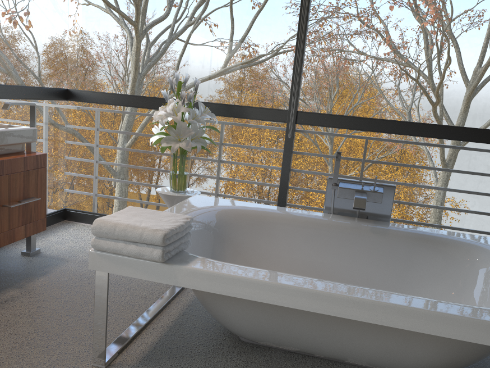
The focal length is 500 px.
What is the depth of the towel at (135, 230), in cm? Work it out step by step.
Edges: (92, 224), (189, 241)
Physical size ≈ 40.3 cm
Size in the image = √((189 − 92)² + (241 − 224)²) = 98 px
Distance = focal length × physical size / size in the image = 500 × 40.3 / 98 = 205.6 cm
